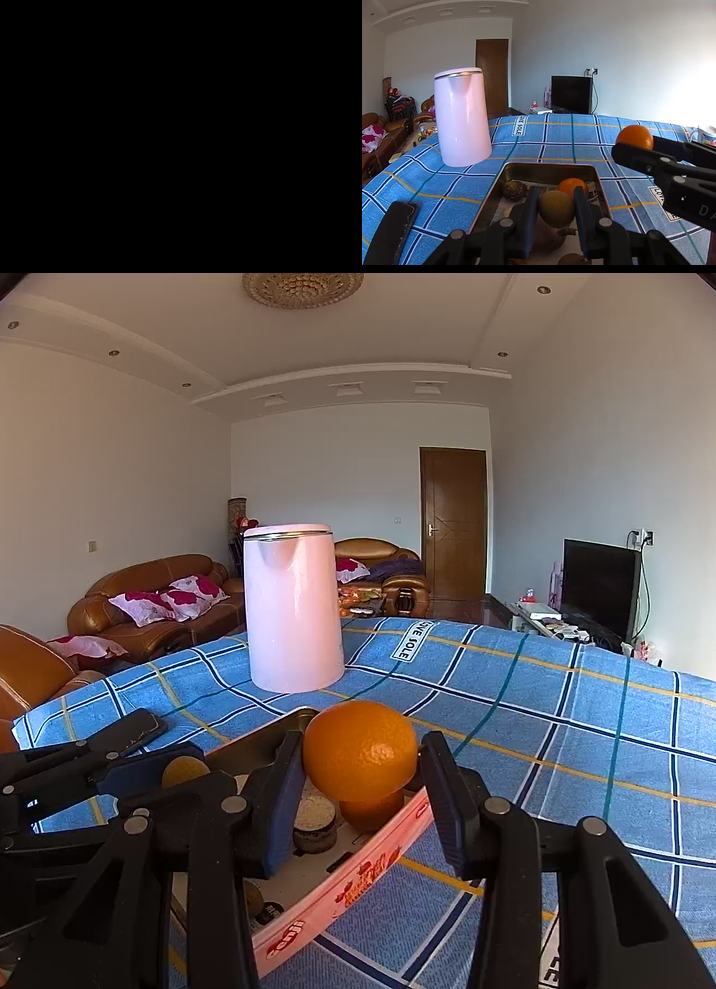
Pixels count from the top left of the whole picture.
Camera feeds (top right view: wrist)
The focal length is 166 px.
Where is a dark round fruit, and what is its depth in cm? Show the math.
Position in the image: (514, 191)
Edges: (512, 202), (517, 180)
Size in pixels = sqrt((517 - 512)^2 + (202 - 180)^2) = 23 px
True size: about 3.3 cm
Distance from the camera = focal length * true size / size in pixels = 166 * 3.3 / 23 = 23.8 cm
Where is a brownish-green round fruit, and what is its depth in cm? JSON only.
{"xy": [557, 209], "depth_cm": 10.1}
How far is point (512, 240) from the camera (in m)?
0.07
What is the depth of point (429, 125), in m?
1.69
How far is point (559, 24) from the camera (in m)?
1.99
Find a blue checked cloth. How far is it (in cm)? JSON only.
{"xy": [574, 138], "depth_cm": 46.3}
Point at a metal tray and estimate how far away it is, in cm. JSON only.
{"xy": [550, 167], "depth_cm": 26.8}
